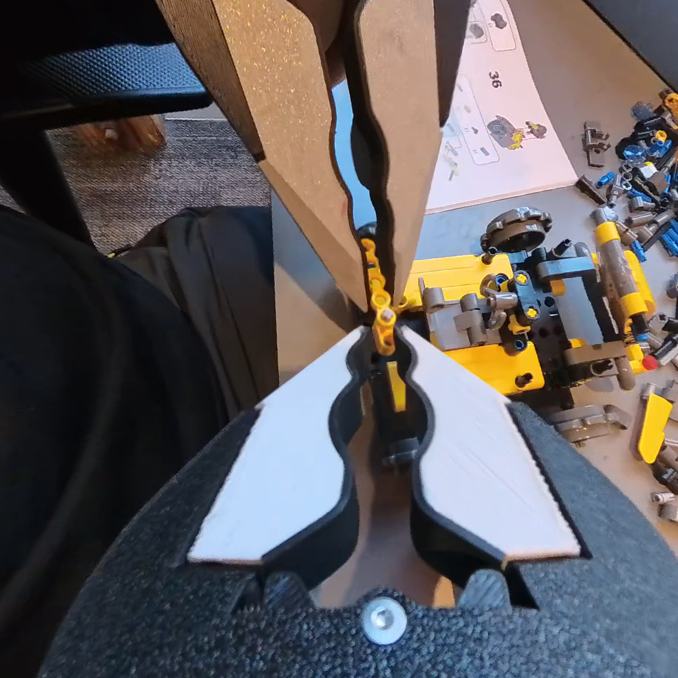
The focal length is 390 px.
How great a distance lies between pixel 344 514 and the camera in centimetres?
6.8

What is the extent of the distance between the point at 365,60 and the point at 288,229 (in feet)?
0.417

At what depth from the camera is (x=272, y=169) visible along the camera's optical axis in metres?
0.131

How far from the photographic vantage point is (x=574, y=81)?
290 millimetres

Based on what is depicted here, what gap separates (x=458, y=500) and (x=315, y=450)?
3.1cm

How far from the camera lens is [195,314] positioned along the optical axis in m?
0.319

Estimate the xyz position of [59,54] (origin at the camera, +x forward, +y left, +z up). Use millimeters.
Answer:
(317, 190, 194)

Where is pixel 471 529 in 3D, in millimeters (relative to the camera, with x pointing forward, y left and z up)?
(63, -23, -33)

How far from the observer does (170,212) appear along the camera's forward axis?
1.071 metres

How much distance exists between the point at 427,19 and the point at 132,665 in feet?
0.550

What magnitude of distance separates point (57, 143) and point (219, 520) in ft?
4.495

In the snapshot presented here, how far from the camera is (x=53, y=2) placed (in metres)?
0.235

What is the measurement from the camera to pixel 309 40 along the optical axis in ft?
0.401

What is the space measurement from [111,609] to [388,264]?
12.6 cm

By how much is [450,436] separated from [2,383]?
17.3cm

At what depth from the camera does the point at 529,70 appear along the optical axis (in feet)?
0.946

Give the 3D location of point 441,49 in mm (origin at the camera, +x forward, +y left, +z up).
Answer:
(129, -34, 91)

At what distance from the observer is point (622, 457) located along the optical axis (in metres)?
0.195
